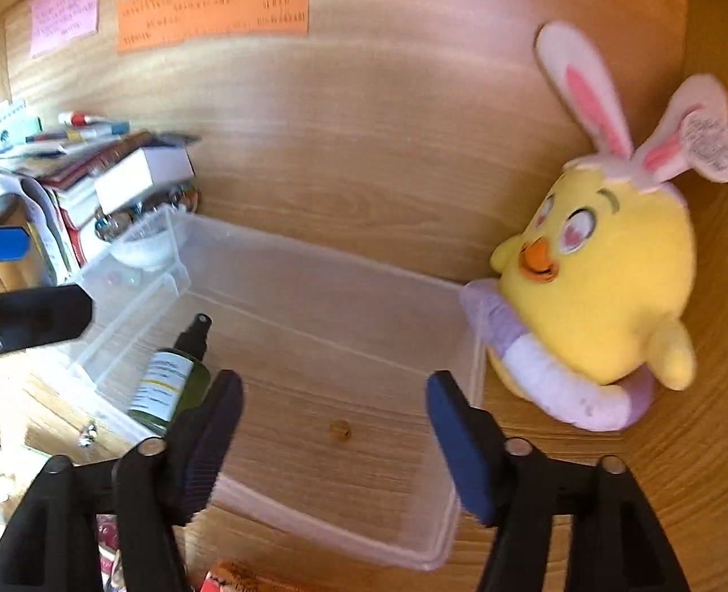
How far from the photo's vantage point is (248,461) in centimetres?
18.8

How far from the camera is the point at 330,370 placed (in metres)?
0.248

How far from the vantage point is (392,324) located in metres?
0.252

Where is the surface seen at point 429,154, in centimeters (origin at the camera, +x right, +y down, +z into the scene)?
(5.6, -11.7, 27.1)

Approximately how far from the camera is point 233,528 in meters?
0.154

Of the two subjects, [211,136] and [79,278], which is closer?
[79,278]

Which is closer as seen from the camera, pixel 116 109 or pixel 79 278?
pixel 79 278

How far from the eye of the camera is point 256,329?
0.877 feet

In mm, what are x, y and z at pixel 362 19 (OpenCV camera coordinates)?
(5, -210, 206)

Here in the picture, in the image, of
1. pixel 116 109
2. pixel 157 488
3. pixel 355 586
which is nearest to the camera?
pixel 157 488

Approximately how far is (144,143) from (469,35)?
28.7 cm

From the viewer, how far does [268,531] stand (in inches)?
6.20

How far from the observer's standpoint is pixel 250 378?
23.3cm

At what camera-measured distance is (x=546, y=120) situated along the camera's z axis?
0.229m

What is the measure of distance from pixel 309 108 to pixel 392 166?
0.087 m

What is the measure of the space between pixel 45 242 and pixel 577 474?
0.420 meters

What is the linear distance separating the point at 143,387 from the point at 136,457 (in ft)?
0.417

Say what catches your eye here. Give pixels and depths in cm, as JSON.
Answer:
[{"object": "spray bottle", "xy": [172, 376], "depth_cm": 17.4}]
